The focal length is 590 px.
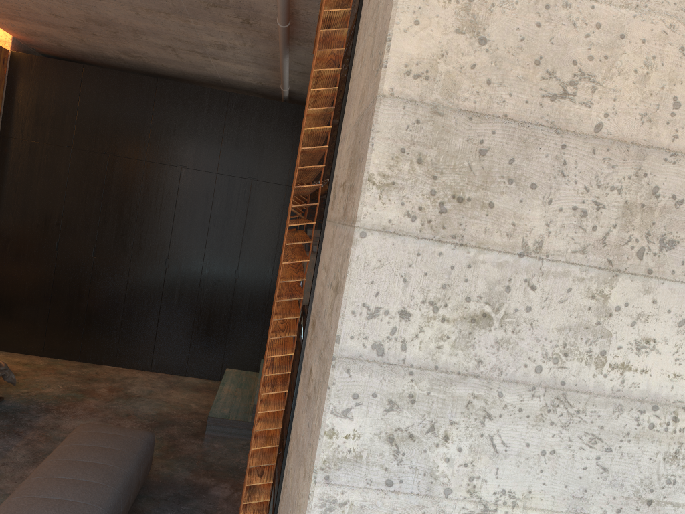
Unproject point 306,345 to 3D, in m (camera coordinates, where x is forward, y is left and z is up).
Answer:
(1.56, 0.10, -0.23)

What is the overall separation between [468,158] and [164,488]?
3650 mm

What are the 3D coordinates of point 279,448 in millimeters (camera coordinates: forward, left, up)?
(2055, 217, -662)

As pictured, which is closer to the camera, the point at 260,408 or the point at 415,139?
the point at 415,139

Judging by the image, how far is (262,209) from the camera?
20.4 feet

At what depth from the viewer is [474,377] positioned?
932 mm

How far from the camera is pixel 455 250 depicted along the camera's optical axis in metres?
0.91

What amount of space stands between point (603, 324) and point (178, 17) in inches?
164

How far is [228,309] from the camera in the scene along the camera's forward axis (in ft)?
20.6

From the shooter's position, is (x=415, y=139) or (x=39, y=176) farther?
(x=39, y=176)

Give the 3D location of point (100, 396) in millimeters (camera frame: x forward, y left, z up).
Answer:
(5301, 2161, -1246)

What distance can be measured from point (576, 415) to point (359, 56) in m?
0.88

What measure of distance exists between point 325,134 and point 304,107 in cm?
467

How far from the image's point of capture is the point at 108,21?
4733 millimetres

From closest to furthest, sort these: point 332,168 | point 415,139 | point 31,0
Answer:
point 415,139 → point 332,168 → point 31,0

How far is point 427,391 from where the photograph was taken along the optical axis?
3.04 feet

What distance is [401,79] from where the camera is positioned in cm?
88

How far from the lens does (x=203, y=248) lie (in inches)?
244

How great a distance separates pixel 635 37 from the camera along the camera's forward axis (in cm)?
91

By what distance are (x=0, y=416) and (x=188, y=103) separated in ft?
11.0

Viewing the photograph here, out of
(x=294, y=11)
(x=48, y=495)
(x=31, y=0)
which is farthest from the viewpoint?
(x=31, y=0)

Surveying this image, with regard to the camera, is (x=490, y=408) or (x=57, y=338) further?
(x=57, y=338)

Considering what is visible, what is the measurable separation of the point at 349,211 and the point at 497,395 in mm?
386
